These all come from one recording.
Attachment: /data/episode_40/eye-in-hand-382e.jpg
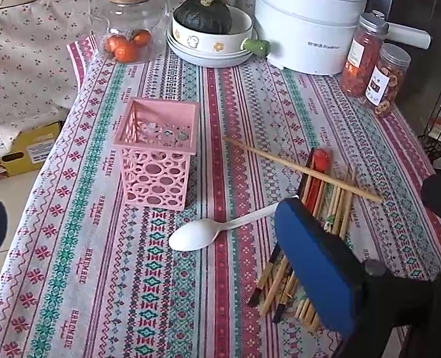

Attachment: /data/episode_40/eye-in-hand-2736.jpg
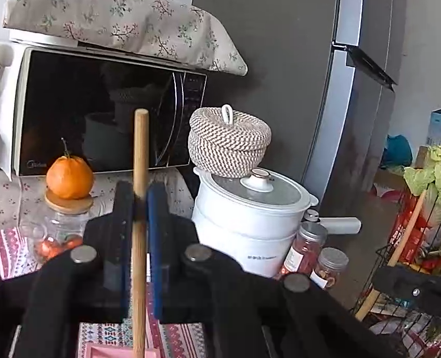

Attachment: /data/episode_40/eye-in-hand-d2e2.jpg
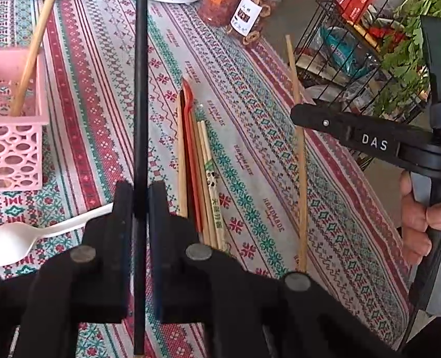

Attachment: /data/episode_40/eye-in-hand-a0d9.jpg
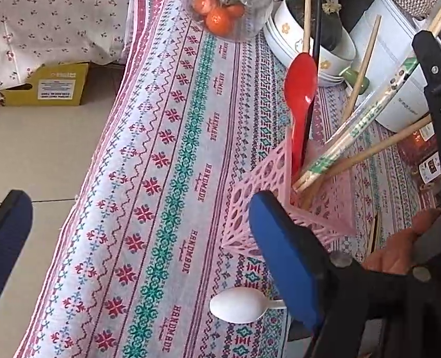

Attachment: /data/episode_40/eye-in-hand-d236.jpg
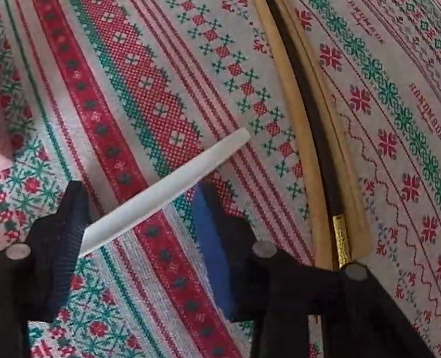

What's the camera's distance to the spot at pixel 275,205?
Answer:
13.7 centimetres
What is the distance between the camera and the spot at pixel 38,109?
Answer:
12.1 centimetres
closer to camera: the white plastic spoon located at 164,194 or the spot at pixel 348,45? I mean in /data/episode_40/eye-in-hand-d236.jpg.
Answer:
the white plastic spoon located at 164,194
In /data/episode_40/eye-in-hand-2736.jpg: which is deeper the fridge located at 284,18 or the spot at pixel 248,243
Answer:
the fridge located at 284,18
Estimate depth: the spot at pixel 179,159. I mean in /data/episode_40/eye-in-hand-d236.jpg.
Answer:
13.2 centimetres
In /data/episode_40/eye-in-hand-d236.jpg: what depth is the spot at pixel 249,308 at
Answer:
7.8 centimetres
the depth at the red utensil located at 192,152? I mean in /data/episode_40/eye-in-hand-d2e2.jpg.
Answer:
33.2 centimetres
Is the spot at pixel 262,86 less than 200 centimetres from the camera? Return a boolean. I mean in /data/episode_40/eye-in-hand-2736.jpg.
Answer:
true
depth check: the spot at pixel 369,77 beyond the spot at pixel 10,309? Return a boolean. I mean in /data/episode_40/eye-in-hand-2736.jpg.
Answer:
true
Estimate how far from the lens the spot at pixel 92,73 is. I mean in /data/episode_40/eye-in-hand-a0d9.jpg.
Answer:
66.9 centimetres
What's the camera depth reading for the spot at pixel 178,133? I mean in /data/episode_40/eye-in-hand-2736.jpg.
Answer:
75.8 centimetres
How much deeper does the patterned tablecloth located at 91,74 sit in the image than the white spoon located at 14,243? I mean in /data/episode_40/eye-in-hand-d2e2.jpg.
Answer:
13.1 centimetres
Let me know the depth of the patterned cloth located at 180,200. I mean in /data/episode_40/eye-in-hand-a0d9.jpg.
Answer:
29.3 centimetres
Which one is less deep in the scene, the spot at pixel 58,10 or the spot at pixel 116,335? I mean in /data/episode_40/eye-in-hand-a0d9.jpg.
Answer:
the spot at pixel 116,335
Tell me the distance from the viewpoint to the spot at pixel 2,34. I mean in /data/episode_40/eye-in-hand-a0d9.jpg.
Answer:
39.4 centimetres
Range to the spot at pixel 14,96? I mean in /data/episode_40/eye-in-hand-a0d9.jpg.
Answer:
51.8 centimetres
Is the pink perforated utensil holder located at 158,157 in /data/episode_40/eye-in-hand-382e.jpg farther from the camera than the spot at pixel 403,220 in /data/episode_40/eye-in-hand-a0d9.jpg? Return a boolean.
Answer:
false
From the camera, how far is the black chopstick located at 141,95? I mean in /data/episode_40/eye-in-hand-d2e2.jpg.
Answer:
12.4 centimetres
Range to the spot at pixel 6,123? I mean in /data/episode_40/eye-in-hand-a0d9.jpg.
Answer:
52.5 centimetres
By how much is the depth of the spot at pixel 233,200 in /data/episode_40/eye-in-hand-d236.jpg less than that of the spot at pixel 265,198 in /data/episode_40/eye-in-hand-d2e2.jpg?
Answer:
21.5 centimetres
